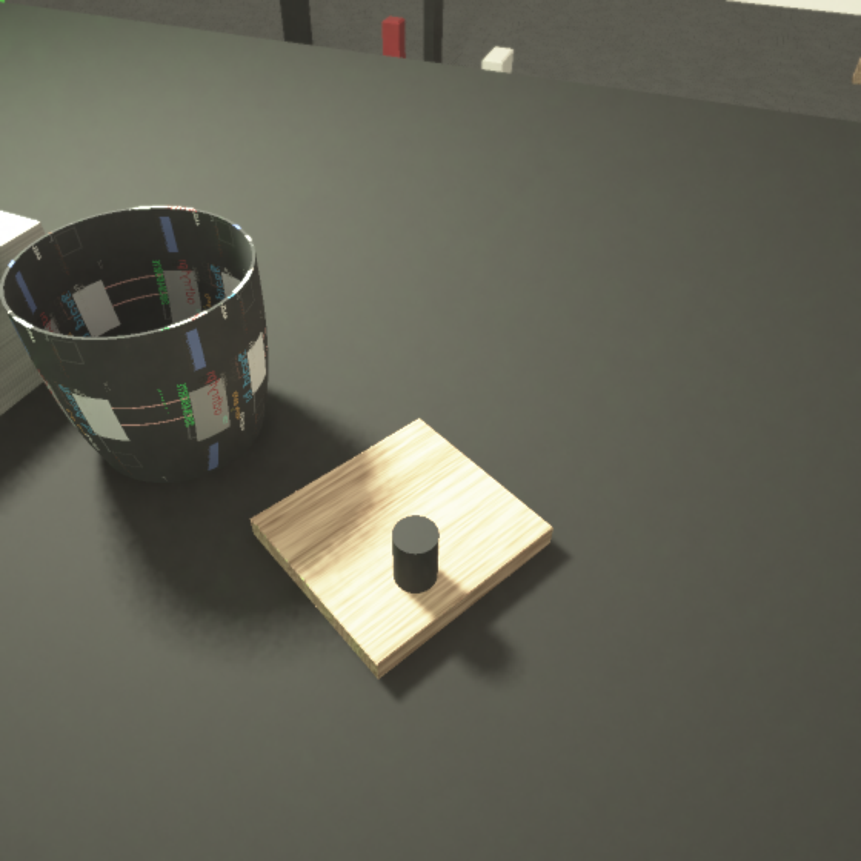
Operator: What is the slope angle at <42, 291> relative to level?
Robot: 89°
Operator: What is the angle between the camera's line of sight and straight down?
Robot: 45°
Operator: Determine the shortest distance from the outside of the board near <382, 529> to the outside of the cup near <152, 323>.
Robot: 4 centimeters
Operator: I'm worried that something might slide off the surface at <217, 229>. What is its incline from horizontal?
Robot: 90°
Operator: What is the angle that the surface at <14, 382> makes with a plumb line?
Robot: 0°
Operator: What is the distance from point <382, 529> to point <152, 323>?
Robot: 17 centimeters
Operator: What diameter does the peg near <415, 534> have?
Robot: 2 centimeters
